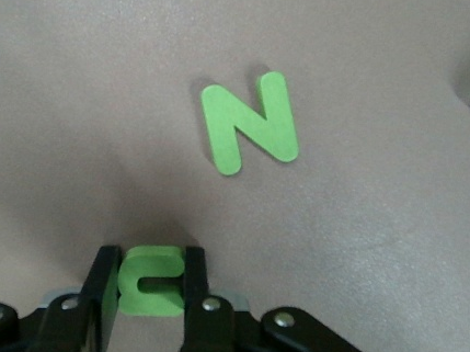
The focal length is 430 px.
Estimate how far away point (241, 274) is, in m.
0.159
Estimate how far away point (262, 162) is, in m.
0.155
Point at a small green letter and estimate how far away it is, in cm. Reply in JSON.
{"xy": [153, 262], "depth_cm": 15.0}
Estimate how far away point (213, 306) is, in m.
0.118
